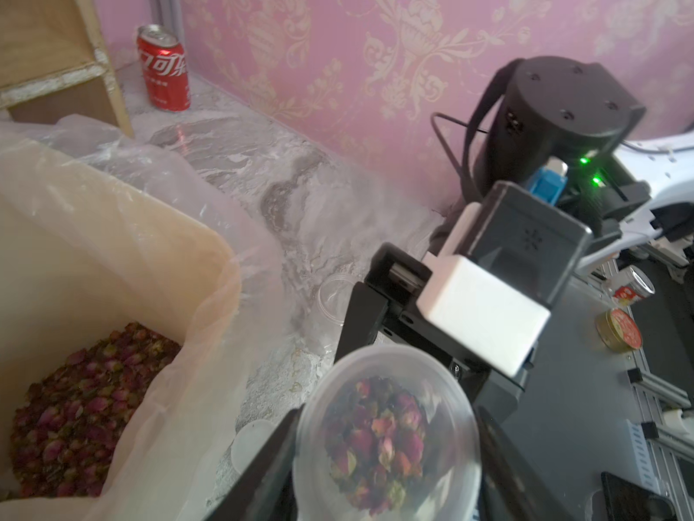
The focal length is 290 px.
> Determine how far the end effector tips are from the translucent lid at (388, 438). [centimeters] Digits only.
1.4
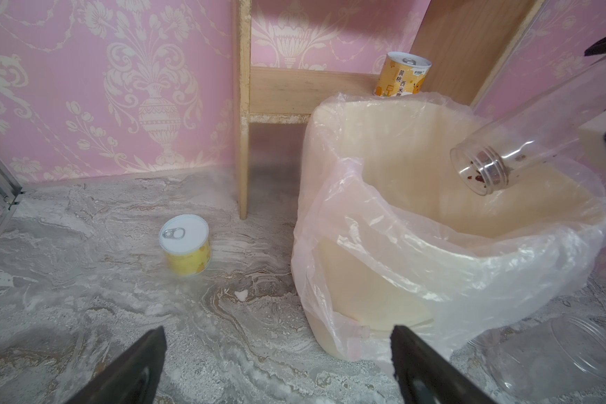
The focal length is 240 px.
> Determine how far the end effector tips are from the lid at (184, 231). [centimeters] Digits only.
31.7
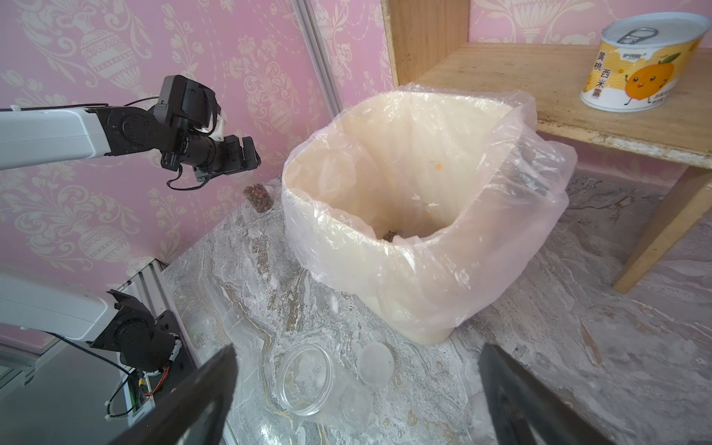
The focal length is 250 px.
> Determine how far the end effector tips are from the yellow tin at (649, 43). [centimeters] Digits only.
36.7
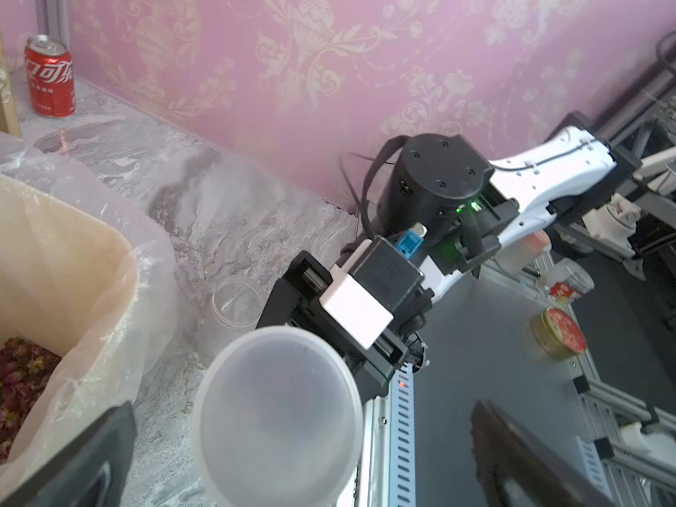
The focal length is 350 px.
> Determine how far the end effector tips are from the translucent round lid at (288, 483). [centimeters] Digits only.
3.5
